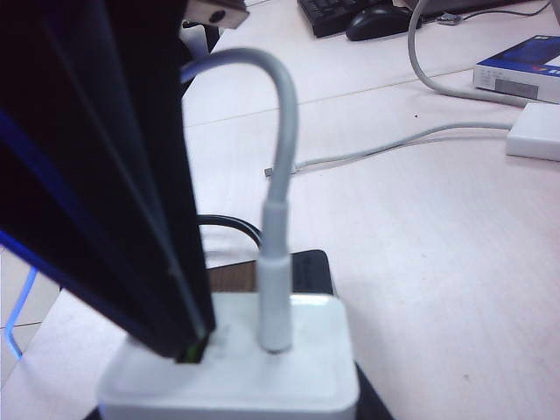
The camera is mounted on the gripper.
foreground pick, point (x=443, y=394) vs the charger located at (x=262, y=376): The charger located at (x=262, y=376)
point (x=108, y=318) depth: 0.073 m
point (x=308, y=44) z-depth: 0.667 m
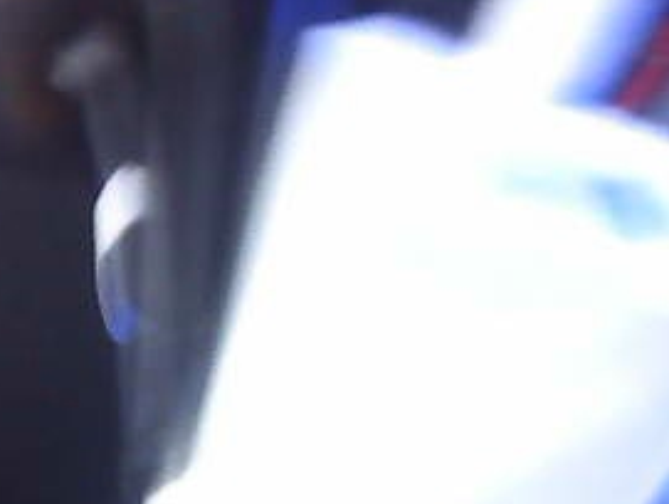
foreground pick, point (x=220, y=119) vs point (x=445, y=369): Point (x=445, y=369)
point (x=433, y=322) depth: 0.090 m
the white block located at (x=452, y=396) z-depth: 0.094 m
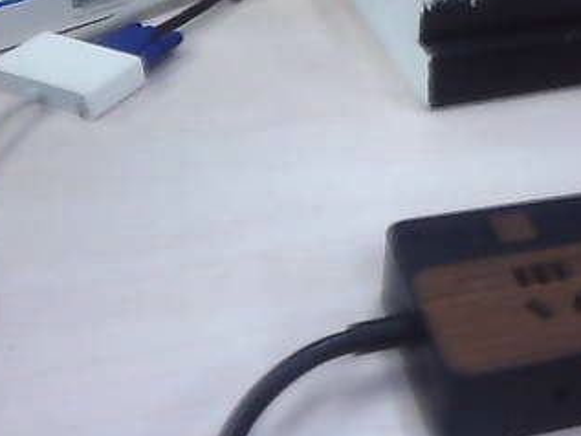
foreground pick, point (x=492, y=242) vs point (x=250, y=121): Point (x=492, y=242)
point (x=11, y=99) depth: 0.402 m
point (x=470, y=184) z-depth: 0.340 m
